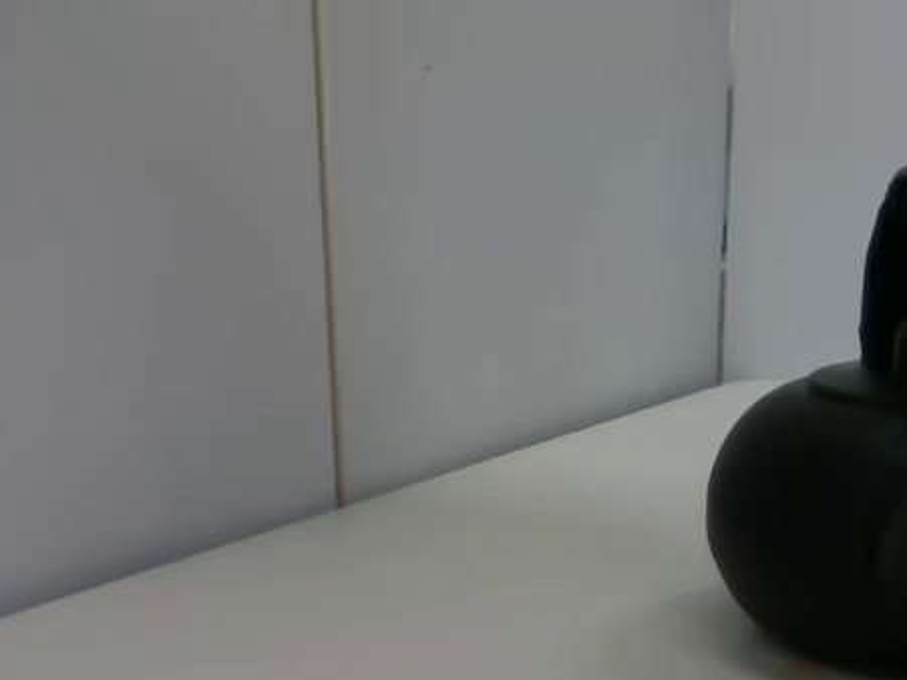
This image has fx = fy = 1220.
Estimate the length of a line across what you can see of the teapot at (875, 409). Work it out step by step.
Actual size ≈ 15.9 cm
Edges: (875, 222), (875, 674)
Size in the image = 674 − 222 = 452 px
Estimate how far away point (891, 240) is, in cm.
41.6
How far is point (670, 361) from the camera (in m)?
0.869
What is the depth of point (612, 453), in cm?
71.6
